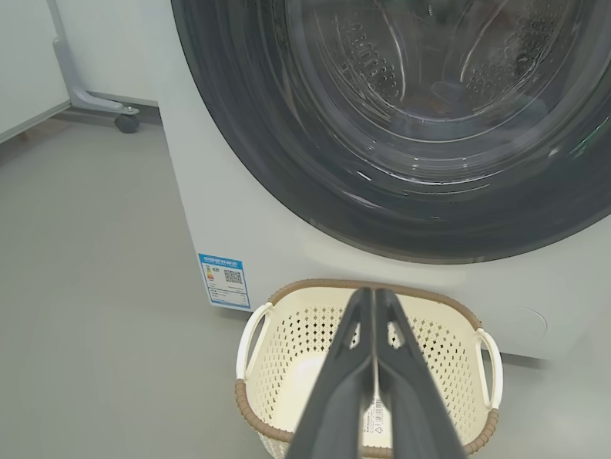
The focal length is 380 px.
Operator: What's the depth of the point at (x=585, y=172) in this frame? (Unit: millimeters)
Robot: 335 millimeters.
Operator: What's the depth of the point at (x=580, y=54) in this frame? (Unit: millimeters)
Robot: 322 millimeters.
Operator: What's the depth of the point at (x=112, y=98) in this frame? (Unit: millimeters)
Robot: 1114 millimeters.
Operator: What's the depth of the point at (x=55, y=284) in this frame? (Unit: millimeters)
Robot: 702 millimeters.
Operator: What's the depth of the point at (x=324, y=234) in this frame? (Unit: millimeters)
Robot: 497 millimeters.
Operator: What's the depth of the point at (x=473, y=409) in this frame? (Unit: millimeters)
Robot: 408 millimeters.
